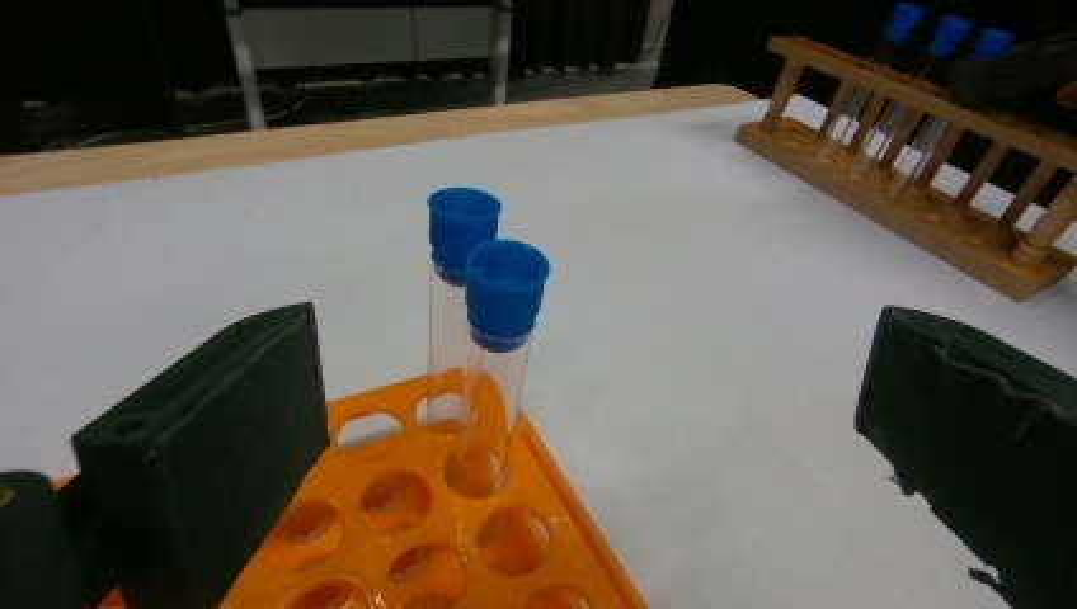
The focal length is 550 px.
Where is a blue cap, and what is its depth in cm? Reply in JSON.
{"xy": [506, 262], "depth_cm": 11.3}
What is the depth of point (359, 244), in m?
0.30
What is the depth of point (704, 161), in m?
0.44
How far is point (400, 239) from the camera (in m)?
0.31
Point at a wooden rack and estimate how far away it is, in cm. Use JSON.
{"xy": [1007, 257], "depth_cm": 34.6}
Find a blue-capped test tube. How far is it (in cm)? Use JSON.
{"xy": [887, 52], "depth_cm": 37.8}
